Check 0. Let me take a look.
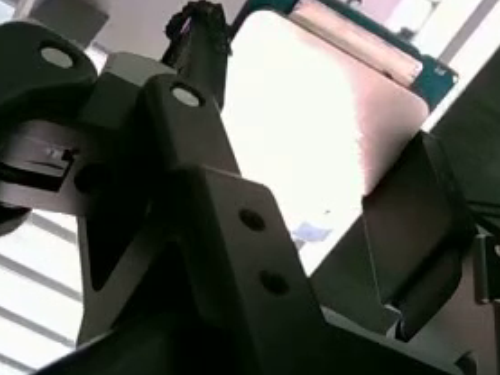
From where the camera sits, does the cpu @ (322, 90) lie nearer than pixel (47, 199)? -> No
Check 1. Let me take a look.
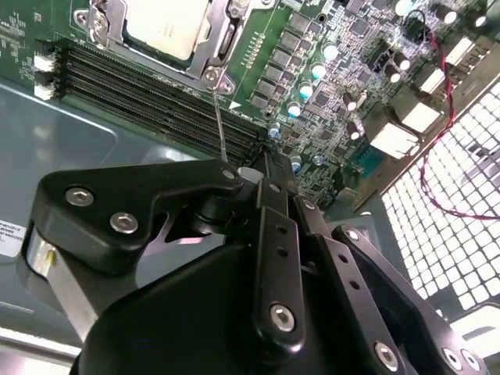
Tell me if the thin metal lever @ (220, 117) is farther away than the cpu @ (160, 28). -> Yes
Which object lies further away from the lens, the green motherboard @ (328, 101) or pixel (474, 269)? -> green motherboard @ (328, 101)
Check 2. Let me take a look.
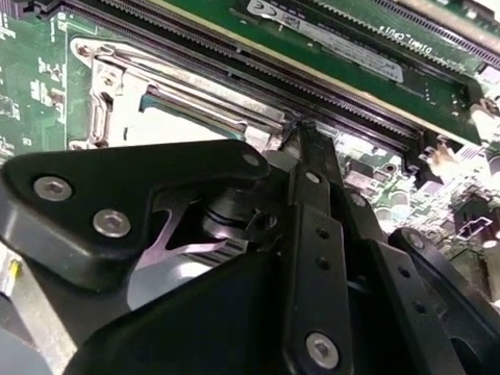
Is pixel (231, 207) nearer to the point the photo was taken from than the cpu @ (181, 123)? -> Yes
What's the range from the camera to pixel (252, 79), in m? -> 0.144
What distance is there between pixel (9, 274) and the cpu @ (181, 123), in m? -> 0.095
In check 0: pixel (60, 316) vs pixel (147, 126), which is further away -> pixel (60, 316)
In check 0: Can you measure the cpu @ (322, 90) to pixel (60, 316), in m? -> 0.349
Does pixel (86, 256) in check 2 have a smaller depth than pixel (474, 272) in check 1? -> Yes
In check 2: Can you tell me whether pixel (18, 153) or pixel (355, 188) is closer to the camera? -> pixel (355, 188)
